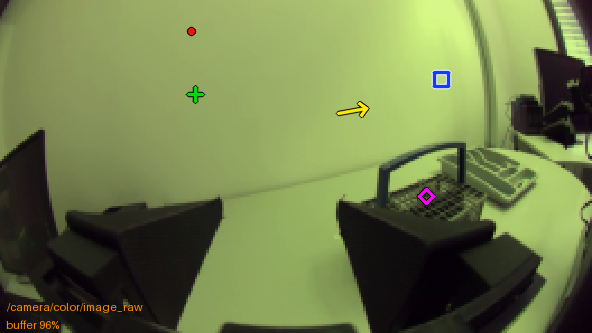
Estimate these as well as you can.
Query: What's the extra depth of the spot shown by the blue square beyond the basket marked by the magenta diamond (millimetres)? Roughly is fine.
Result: ~526 mm
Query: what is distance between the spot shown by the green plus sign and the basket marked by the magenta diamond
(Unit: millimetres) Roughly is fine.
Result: ~773 mm
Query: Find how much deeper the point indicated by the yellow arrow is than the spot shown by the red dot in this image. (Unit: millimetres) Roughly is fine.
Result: ~159 mm
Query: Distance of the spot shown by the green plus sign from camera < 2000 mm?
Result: yes
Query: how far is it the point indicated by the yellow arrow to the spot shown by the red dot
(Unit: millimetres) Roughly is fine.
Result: ~772 mm
